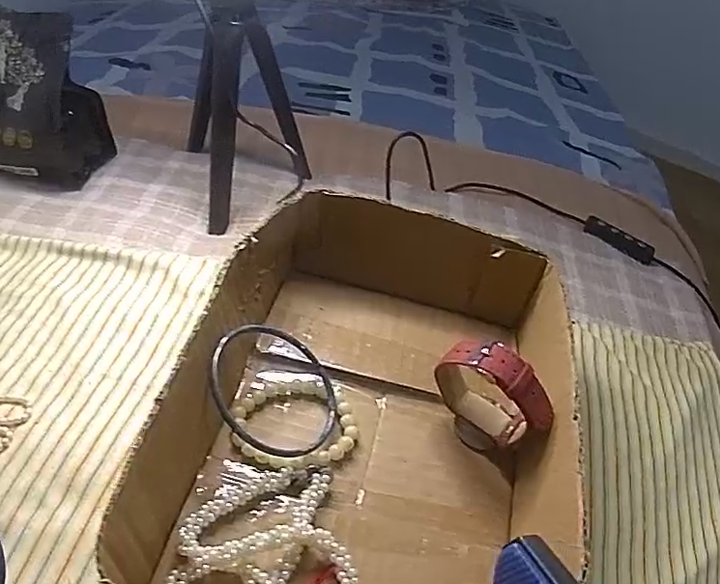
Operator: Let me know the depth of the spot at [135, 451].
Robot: About 204 mm.
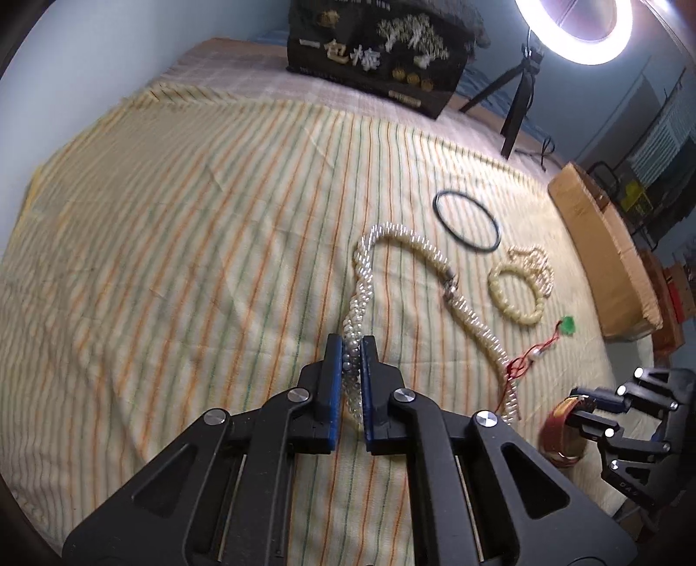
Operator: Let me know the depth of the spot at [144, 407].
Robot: About 87 mm.
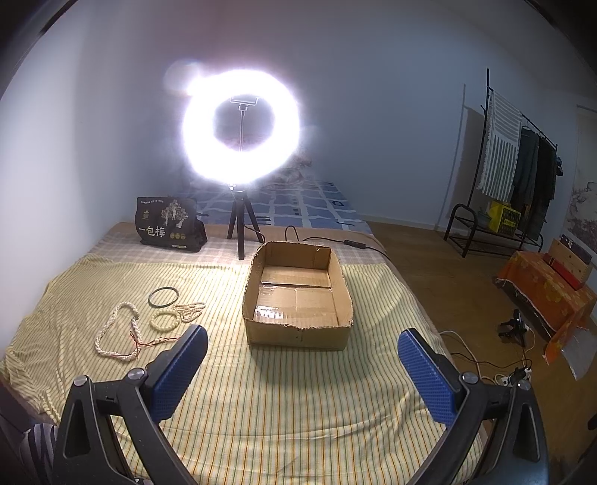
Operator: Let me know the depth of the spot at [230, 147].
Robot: About 501 mm.
